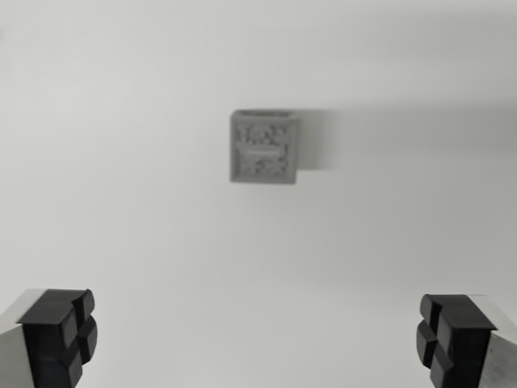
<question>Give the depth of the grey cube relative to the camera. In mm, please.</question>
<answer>323 mm</answer>
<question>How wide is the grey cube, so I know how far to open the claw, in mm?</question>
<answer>53 mm</answer>
